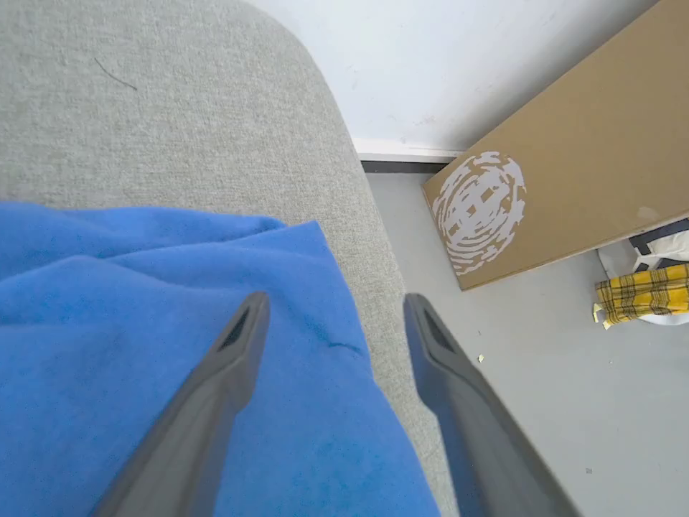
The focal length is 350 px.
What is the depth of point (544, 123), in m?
0.530
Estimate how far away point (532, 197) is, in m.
0.571
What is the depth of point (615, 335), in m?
0.981
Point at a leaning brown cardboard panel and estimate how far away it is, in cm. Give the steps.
Position in the image: (611, 143)
Edge pixels: (593, 51), (657, 226)
Size in the image = sqrt((657 - 593)^2 + (226 - 51)^2) = 186 px
True size: about 24.7 cm
Depth = focal length * true size / size in the image = 350 * 24.7 / 186 = 46.5 cm
